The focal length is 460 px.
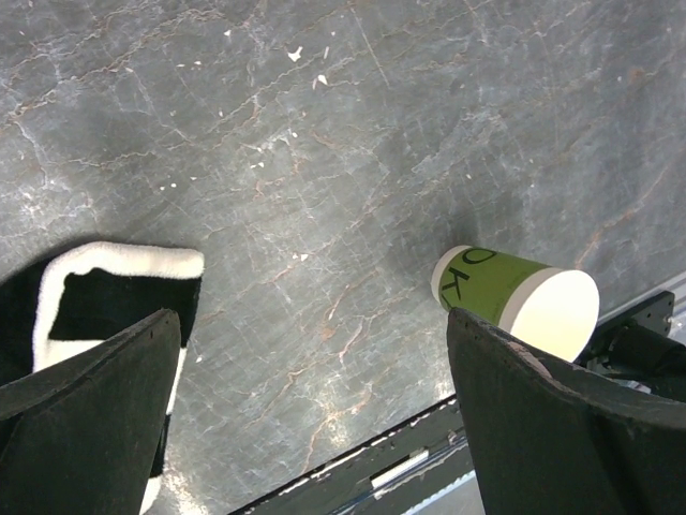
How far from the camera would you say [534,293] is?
324mm

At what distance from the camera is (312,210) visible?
0.349m

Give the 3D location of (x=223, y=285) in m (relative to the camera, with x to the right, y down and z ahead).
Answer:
(-0.088, 0.021, 0.334)

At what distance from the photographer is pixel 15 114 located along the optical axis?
0.246 metres

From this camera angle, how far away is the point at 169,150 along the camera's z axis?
0.949ft

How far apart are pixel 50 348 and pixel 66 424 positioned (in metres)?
0.246

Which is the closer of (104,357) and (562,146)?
(104,357)

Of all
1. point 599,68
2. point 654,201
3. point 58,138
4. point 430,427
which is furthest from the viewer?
point 654,201

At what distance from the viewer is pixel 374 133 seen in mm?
352

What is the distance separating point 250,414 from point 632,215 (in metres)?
0.463

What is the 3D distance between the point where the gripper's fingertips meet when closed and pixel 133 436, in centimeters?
6.2

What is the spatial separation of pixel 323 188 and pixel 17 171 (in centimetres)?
19.5

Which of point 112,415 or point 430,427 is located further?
point 430,427

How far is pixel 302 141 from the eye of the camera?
0.328 meters

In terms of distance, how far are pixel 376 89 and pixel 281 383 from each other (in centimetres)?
24.4

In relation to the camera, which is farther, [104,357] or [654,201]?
[654,201]

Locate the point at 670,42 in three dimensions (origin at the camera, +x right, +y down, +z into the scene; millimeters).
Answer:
(321, -211, 471)

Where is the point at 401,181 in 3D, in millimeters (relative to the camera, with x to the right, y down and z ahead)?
(46, -61, 377)

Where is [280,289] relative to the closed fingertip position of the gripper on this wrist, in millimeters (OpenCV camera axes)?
(-39, 5, 208)

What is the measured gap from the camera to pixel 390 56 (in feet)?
1.111

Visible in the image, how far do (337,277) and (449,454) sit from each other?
26.9cm

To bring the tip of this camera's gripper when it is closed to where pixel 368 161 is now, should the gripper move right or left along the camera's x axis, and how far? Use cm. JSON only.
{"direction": "right", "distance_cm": 2.9}

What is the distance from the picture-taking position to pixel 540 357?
0.334ft

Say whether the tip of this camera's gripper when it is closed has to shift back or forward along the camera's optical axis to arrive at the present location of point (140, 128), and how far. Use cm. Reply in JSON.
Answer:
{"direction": "forward", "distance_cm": 12.9}

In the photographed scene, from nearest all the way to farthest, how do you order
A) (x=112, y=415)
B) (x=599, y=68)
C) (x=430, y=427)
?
(x=112, y=415) < (x=599, y=68) < (x=430, y=427)

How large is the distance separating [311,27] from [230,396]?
0.917 feet

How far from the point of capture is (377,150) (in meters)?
0.358
